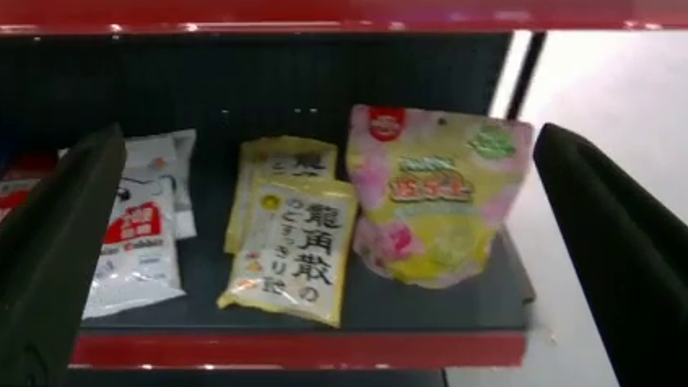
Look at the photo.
1. Depth-wise, pixel (529, 208) or pixel (246, 64): which comes first?
pixel (246, 64)
2. Next: pixel (308, 301) or pixel (348, 78), which is closer to the camera?
pixel (308, 301)
3. Estimate the camera's range to pixel (420, 121). Give it in inches. Just the number.
21.2
4. Which has more distance from the camera: pixel (199, 316) or pixel (186, 376)?
pixel (186, 376)
5. Pixel (348, 78) is how far from pixel (420, 121)? Give it in inches. Just the number.
8.0
